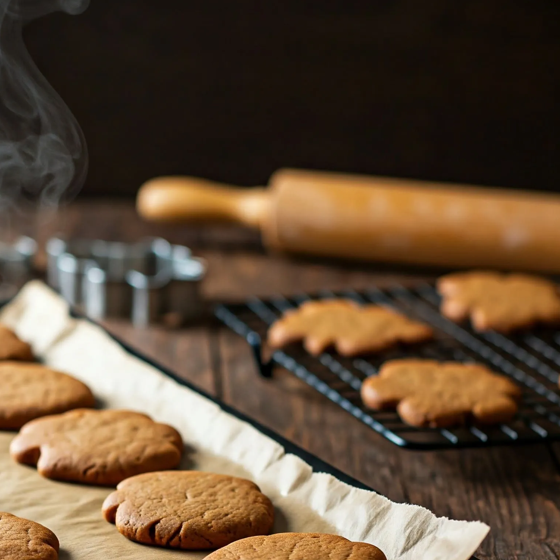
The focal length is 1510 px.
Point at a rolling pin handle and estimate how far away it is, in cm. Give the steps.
Position in the image: (201, 202)
Endpoints: (138, 196), (269, 206)
Apparent size = √((269 - 138)² + (206 - 196)²) = 131 px
Real size ≈ 8.2 cm
Depth = focal length × real size / apparent size = 1510 × 8.2 / 131 = 94.5 cm
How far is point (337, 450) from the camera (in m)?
0.667
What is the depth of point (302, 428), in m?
0.685
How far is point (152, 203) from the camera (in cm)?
95.7
